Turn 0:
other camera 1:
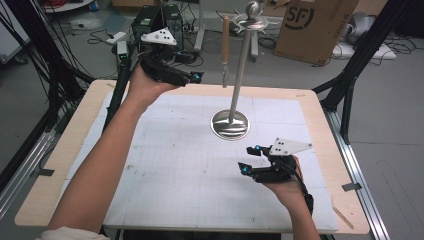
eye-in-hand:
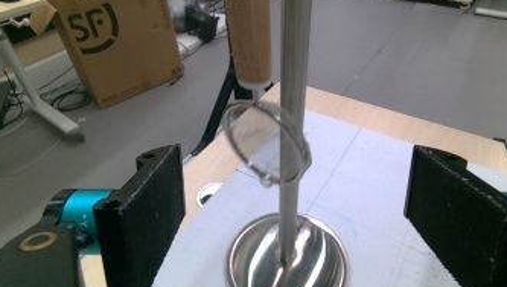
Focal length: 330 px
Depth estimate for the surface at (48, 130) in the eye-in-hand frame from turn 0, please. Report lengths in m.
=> 1.7 metres
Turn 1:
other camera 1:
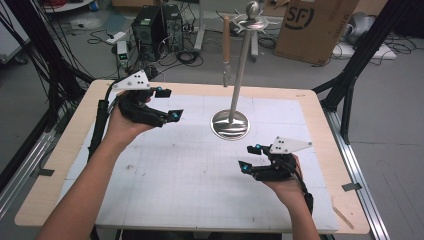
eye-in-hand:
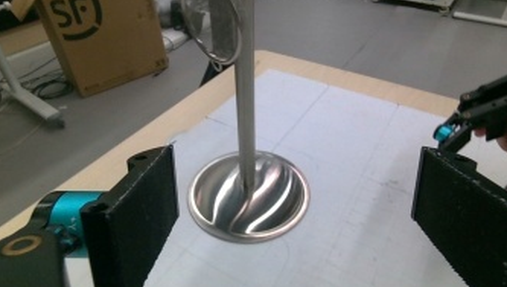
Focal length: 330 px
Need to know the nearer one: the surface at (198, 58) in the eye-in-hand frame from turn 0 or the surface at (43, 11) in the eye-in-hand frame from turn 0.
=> The surface at (43, 11) in the eye-in-hand frame from turn 0
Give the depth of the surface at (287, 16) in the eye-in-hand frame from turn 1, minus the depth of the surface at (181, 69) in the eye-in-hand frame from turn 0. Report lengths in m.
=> 0.7 metres
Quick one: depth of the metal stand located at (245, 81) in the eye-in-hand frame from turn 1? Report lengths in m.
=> 0.3 metres
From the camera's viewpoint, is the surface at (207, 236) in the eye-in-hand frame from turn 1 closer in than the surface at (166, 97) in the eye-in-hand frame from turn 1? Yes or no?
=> Yes
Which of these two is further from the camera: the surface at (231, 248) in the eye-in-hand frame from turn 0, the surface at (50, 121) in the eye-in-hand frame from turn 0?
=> The surface at (50, 121) in the eye-in-hand frame from turn 0
